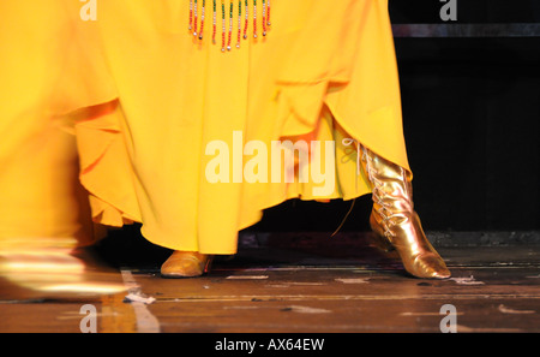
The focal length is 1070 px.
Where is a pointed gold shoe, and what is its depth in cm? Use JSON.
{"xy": [400, 219], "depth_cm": 230.4}
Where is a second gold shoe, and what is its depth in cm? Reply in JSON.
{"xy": [186, 265], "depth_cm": 228.1}
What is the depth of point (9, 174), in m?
2.221
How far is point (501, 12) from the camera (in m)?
2.965
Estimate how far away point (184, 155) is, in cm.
230.2
